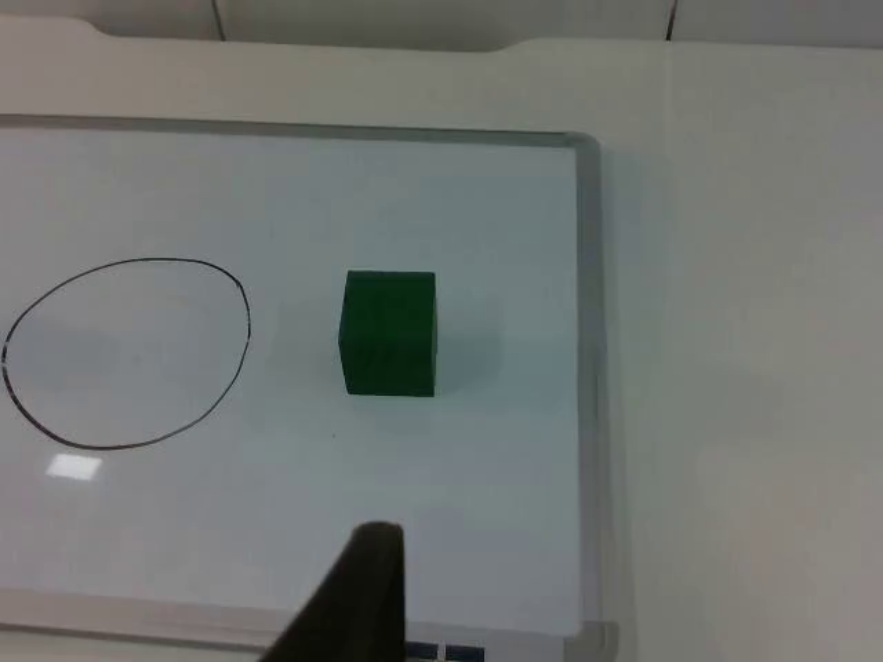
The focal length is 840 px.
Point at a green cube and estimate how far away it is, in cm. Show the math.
Position in the image: (388, 317)
Edge pixels: (386, 394), (388, 271)
Size in the image = √((388 - 386)² + (394 - 271)²) = 123 px
Physical size ≈ 6.8 cm
Depth = focal length · physical size / size in the image = 840 · 6.8 / 123 = 46.4 cm
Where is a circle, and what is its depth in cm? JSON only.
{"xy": [130, 350], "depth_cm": 49.8}
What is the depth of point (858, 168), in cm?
58.1
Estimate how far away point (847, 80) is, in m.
0.648
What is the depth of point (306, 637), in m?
0.087
